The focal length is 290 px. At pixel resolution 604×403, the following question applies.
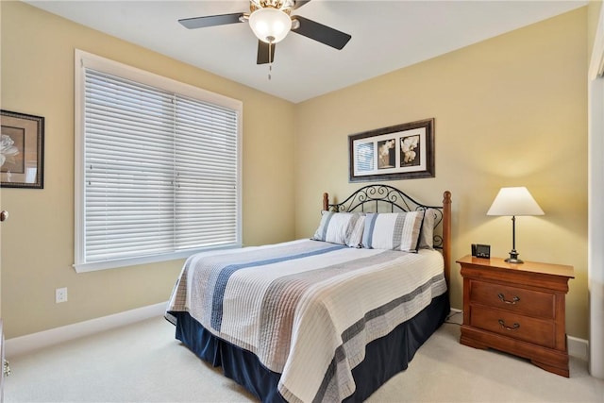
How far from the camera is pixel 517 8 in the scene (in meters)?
2.32

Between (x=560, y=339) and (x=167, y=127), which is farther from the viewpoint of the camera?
(x=167, y=127)

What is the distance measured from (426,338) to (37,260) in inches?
130

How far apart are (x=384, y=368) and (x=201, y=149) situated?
2.86m

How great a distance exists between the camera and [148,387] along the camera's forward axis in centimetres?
184

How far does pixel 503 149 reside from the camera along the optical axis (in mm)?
2633

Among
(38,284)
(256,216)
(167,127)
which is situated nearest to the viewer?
(38,284)

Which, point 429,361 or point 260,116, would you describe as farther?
point 260,116

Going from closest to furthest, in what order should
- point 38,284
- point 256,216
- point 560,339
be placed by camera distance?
point 560,339 → point 38,284 → point 256,216

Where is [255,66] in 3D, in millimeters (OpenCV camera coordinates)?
(-537, -1552, 3305)

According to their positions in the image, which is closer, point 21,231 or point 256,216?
point 21,231

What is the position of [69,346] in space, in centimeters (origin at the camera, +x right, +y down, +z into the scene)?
(-190, 119, 235)

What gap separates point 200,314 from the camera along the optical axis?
2.08m

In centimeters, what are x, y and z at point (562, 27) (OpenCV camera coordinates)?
(214, -143, 237)

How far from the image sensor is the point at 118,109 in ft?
9.04

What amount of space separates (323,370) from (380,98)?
3072 millimetres

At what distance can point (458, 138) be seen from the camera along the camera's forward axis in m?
2.90

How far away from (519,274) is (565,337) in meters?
0.48

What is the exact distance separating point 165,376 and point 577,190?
11.1 ft

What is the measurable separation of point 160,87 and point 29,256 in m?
1.92

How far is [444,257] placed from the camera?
112 inches

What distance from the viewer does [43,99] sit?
2.38m

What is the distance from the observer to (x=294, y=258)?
233 centimetres
